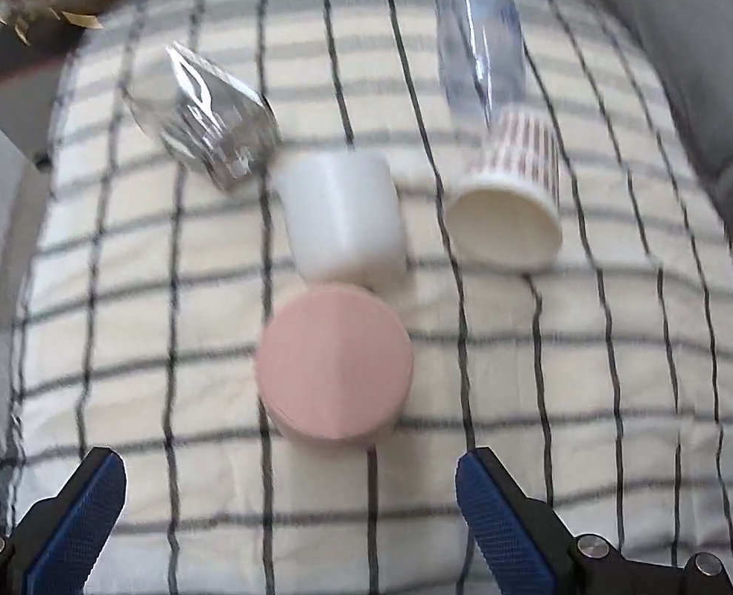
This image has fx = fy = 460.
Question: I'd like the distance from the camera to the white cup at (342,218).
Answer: It's 239 mm away.

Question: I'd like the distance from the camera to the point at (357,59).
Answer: It's 349 mm away.

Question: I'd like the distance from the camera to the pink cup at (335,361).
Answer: It's 165 mm away.

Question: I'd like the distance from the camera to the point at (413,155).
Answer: It's 321 mm away.

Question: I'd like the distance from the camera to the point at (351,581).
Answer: It's 231 mm away.

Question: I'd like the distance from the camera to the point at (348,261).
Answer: It's 240 mm away.

